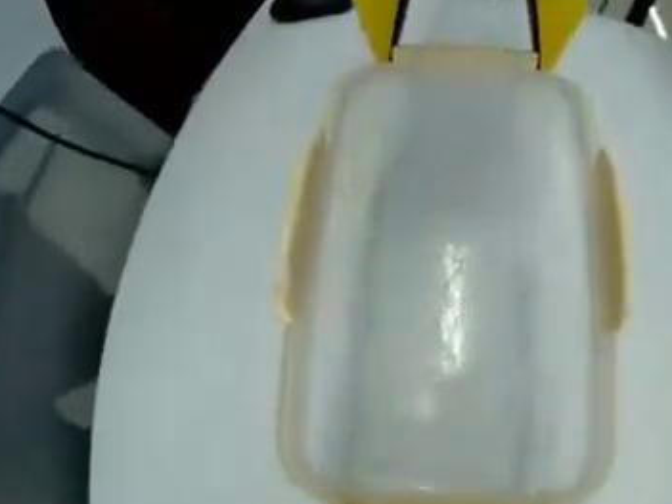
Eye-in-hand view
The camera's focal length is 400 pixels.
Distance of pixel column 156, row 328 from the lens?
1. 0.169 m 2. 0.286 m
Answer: 2
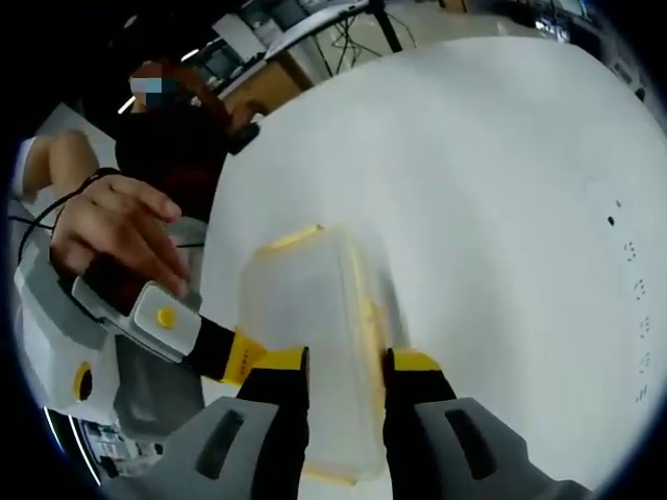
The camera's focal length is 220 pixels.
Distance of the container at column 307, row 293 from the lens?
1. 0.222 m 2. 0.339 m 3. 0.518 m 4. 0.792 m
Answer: 1
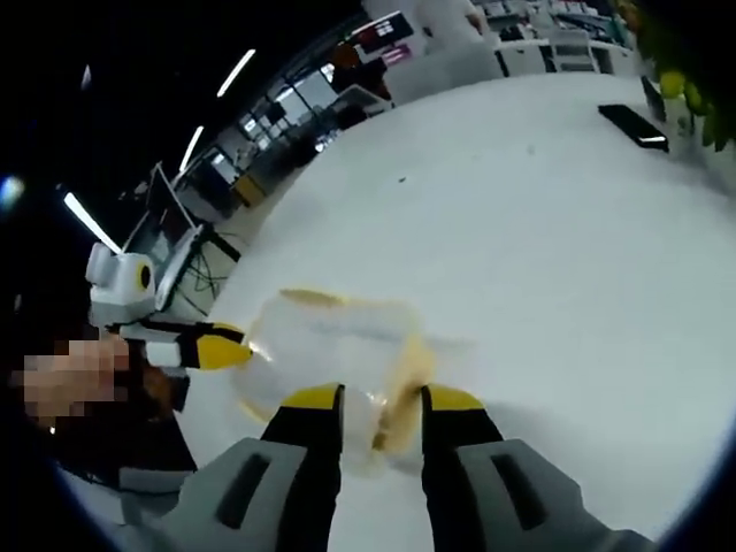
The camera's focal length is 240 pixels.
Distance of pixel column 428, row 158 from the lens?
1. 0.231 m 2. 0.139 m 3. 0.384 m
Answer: 3
